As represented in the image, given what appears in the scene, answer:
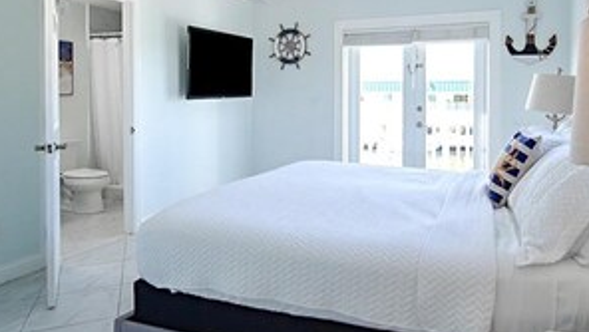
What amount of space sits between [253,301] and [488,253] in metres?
0.86

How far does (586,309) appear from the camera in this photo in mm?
1340

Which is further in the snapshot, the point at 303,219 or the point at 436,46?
the point at 436,46

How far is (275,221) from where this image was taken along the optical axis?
6.25 feet

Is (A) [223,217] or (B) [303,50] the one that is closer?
(A) [223,217]

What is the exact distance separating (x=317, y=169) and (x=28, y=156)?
194cm

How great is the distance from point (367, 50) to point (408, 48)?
468 mm

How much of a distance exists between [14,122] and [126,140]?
89cm

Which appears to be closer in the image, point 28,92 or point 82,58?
point 28,92

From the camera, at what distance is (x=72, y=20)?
527cm

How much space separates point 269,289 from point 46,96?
5.80 feet

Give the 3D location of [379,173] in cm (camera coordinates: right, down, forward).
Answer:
(55, 3, 292)

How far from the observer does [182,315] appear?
1.99 meters

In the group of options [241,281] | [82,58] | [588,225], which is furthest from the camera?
[82,58]

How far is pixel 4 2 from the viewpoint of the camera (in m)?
3.03

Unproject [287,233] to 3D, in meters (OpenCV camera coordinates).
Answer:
(-0.01, 0.24, 1.79)

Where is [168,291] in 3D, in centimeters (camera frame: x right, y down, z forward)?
(-49, 49, 200)

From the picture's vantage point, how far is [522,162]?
202 cm

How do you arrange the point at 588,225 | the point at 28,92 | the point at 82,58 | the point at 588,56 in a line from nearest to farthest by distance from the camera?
the point at 588,56
the point at 588,225
the point at 28,92
the point at 82,58

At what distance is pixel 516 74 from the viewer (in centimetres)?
410

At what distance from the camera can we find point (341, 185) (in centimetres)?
255

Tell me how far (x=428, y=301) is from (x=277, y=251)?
1.82ft

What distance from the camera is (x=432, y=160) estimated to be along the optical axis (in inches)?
190
